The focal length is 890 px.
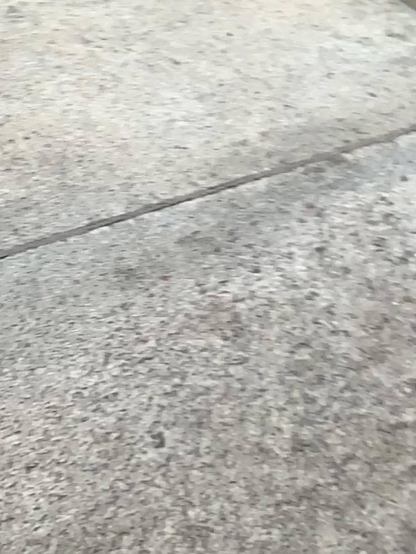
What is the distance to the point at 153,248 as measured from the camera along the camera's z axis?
2136 millimetres

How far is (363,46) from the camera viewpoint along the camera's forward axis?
9.52 ft

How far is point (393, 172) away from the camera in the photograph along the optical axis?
2.38m

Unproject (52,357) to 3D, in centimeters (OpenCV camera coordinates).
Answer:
(-33, 17, 186)

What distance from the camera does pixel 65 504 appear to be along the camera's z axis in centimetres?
160

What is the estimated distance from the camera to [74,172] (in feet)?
7.76

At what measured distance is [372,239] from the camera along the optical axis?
7.13 ft

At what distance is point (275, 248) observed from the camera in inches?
84.5

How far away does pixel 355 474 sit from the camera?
1665 millimetres

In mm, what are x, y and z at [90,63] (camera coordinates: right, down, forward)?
(-376, -685, 2819)

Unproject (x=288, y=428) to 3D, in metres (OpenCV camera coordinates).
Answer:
(0.15, 0.29, 1.74)

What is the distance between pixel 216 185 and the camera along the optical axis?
7.65ft
